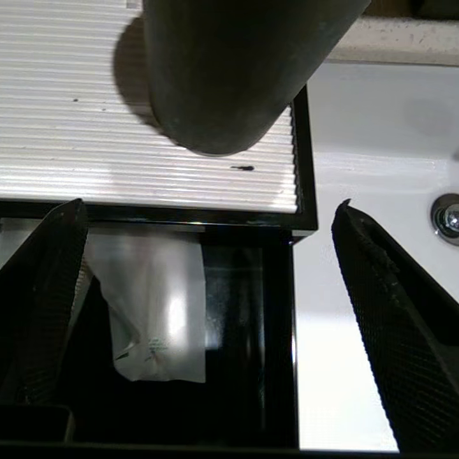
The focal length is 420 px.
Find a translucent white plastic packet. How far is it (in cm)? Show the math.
Location: (143, 263)
Endpoints: (108, 305), (205, 306)
Size in pixels = sqrt((205 - 108)^2 + (306 - 305)^2) = 97 px
Physical size ≈ 4.9 cm
Depth = focal length * physical size / size in pixels = 420 * 4.9 / 97 = 21.2 cm
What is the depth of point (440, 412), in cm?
7.2
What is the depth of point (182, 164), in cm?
18.5
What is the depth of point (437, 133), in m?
0.39
